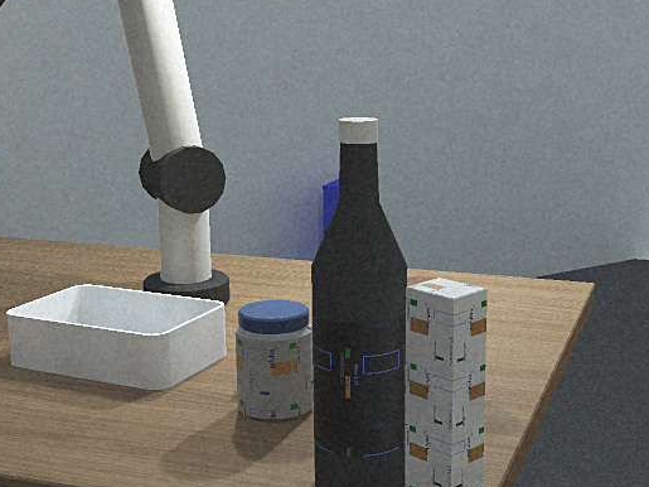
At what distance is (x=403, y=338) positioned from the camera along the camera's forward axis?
812mm

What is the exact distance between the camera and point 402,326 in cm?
80.7

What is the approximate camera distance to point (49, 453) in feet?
3.042

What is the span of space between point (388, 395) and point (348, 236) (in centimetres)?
13.0

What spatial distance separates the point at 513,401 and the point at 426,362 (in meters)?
0.292

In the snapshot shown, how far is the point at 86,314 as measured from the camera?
1266 mm

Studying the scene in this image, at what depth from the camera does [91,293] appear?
1.259 meters

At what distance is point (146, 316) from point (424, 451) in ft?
1.758

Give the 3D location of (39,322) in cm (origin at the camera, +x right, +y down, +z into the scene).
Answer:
(-30.6, 8.5, 112.5)

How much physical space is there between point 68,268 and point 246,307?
2.193ft

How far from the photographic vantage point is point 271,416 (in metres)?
0.978

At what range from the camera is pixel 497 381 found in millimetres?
1080

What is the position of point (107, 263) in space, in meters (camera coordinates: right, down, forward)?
(-0.336, 0.031, 1.618)

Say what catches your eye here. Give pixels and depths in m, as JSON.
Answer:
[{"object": "bottle", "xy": [359, 334], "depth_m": 0.788}, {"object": "jar", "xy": [274, 361], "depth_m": 0.965}, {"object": "box", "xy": [445, 400], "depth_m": 0.756}, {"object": "bin", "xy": [117, 347], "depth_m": 1.084}]

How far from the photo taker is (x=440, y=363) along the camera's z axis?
0.753 meters
